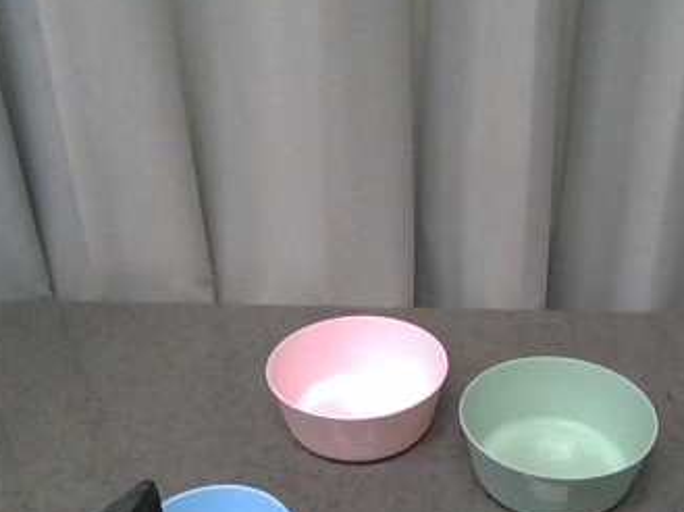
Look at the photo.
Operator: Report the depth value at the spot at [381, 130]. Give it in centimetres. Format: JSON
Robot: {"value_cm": 64.0}
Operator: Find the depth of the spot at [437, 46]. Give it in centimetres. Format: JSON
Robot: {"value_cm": 63.5}
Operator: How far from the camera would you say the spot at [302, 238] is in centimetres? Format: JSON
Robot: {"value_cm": 69.6}
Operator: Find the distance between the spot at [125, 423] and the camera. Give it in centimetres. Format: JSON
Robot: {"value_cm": 58.4}
